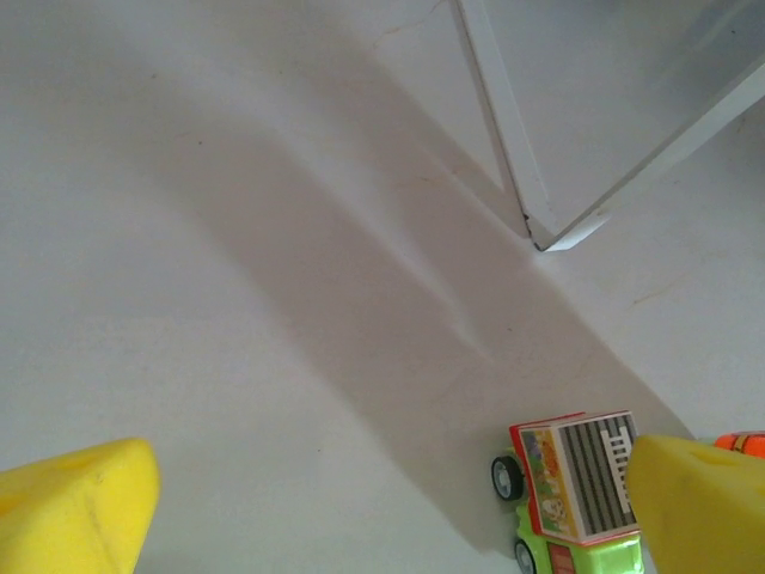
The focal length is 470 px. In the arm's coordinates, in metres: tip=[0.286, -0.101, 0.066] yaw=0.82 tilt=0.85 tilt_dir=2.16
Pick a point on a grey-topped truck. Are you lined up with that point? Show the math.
Grey-topped truck: pixel (571, 484)
Spot straight below the gripper: (346, 465)
Offset right in the image ≈ 0.051 m
Offset up in the image ≈ -0.006 m
Image right, in the arm's axes = (cos(yaw), sin(yaw)) = (cos(0.82), sin(0.82)) = (0.682, 0.731)
Image up, in the arm's axes = (-sin(yaw), cos(yaw)) = (-0.731, 0.682)
Move = offset right × image right + offset up × image up = 0.051 × (0.682, 0.731) + (-0.006) × (-0.731, 0.682) = (0.039, 0.033) m
Target = tip + move = (0.286, -0.101) + (0.039, 0.033) = (0.325, -0.068) m
Length of the move = √(0.039² + 0.033²) = 0.051 m
Lined up (within 0.02 m)? 0.051 ≥ 0.02, so no
